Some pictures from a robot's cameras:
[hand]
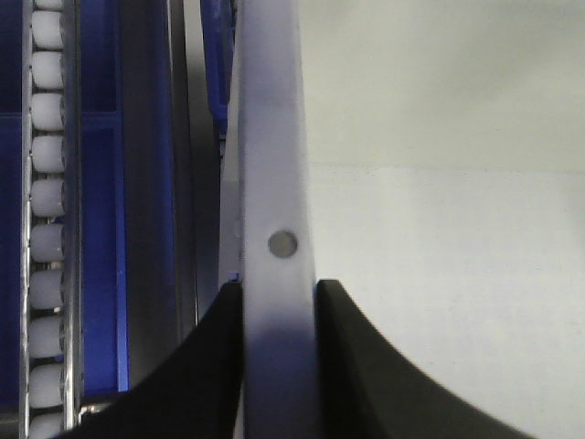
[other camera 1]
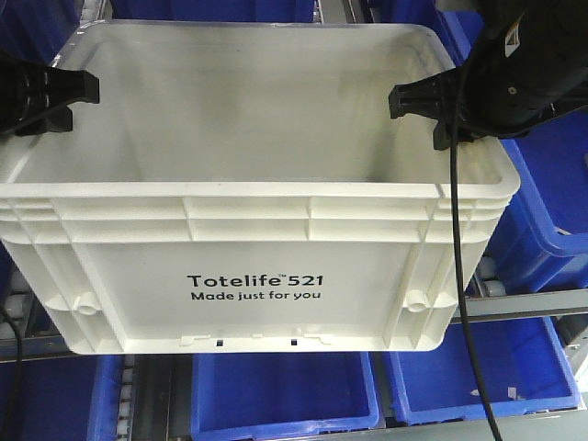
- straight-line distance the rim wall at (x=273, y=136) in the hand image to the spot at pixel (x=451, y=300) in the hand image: 25 cm
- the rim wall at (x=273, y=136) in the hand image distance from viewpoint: 11 cm
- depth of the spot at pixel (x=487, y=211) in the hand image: 35 cm
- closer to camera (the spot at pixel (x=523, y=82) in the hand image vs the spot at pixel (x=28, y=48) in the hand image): The spot at pixel (x=523, y=82) in the hand image
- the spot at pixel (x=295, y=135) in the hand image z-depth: 11 cm
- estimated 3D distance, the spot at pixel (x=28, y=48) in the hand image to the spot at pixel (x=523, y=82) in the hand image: 36 cm
